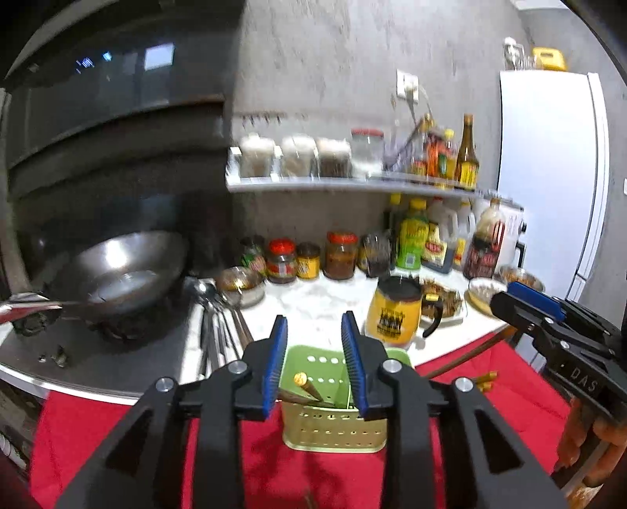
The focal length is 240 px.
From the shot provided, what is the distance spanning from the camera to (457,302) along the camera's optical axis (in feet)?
1.784

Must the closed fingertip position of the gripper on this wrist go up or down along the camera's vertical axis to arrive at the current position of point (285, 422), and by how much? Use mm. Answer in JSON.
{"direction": "down", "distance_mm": 146}

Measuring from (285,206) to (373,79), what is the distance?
0.473 metres

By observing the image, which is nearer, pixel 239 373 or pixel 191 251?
pixel 239 373

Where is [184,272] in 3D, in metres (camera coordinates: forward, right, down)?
(0.625, -0.369, 0.025)

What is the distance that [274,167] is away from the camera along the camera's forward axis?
52.2 cm

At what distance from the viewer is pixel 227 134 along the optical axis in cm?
49.5

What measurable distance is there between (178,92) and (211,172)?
0.232m

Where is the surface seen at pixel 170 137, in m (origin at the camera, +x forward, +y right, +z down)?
(0.454, -0.347, -0.308)

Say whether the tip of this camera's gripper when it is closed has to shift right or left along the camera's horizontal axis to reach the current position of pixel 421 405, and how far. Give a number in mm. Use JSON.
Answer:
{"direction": "right", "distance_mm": 32}

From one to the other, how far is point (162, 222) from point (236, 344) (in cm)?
39.1

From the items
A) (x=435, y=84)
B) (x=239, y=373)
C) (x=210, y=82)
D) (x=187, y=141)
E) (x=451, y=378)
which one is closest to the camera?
(x=239, y=373)

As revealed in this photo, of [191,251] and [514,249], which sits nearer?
[191,251]

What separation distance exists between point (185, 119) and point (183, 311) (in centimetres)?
46.3

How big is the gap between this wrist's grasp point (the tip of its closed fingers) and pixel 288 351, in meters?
0.146

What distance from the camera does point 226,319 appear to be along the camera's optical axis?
506mm

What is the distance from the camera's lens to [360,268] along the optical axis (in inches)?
29.98

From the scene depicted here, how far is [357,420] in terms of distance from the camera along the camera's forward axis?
0.206 metres

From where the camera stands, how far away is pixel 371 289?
0.657m

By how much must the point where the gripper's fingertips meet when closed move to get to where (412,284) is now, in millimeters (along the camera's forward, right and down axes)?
(285, 183, 2)

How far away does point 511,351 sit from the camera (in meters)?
0.386

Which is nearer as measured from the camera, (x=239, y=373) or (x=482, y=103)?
(x=239, y=373)

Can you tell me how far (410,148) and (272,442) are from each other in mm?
717

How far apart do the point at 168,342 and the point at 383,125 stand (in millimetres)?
788

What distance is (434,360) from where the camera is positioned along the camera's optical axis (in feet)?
1.312

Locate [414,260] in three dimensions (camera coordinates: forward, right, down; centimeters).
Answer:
(75.5, 33.7, -1.0)

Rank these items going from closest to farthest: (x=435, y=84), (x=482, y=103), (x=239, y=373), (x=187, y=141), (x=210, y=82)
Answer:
(x=239, y=373), (x=210, y=82), (x=187, y=141), (x=435, y=84), (x=482, y=103)
